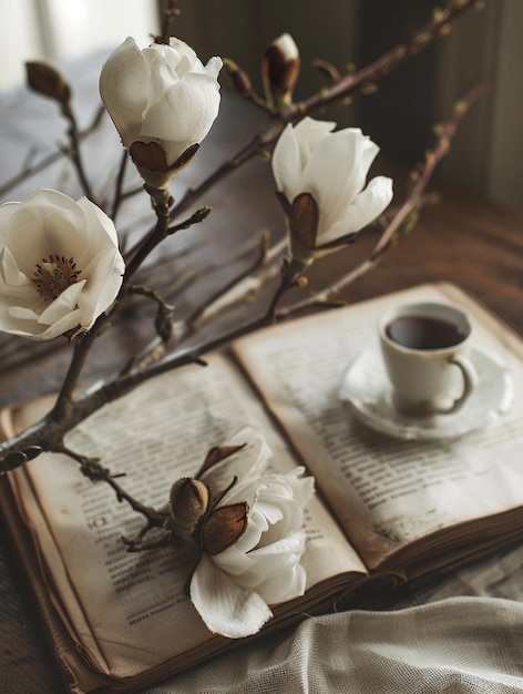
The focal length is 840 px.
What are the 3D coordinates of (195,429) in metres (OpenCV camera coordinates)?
(-0.06, 0.08, 0.82)

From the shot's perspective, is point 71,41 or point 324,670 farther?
point 71,41

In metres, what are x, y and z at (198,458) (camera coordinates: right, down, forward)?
(-0.06, 0.10, 0.78)

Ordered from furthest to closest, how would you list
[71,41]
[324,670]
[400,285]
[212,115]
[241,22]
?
[71,41] > [241,22] > [400,285] > [324,670] > [212,115]

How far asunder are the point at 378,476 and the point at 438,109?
0.96 meters

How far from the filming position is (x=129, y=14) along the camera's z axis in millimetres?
2627

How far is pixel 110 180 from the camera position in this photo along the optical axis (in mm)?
1002

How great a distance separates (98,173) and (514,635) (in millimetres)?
938

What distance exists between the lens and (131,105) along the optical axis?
1.58ft

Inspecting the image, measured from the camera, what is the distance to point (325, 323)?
0.95m

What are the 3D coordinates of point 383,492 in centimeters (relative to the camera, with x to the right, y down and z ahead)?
(11, 13, 73)

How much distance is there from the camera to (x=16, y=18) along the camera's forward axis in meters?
2.62

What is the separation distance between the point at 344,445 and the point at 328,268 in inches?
13.1

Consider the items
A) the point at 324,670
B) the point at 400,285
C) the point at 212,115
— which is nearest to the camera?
the point at 212,115

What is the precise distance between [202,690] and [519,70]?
1.11m

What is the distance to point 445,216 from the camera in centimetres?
116

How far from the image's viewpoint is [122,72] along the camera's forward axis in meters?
0.47

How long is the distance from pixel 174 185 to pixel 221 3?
1.00 metres

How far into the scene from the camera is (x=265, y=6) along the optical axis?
6.60 feet

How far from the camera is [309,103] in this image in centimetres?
80

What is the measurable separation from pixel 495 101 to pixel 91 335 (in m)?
1.06

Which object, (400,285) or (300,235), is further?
(400,285)

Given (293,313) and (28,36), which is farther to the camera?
(28,36)
